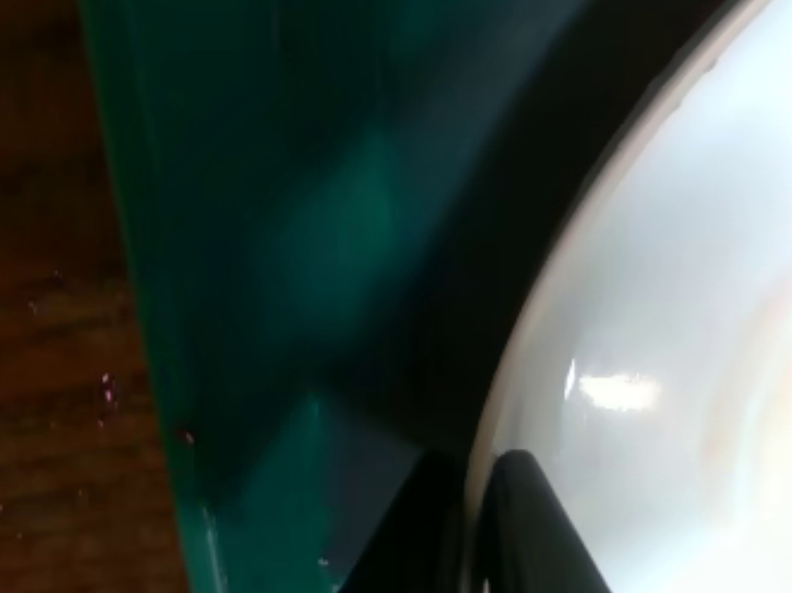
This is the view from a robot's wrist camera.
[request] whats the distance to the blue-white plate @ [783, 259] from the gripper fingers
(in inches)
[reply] 1.9 in away.
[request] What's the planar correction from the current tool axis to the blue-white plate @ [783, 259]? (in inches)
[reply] It's 1.5 in to the right and 1.0 in up in the gripper's frame.
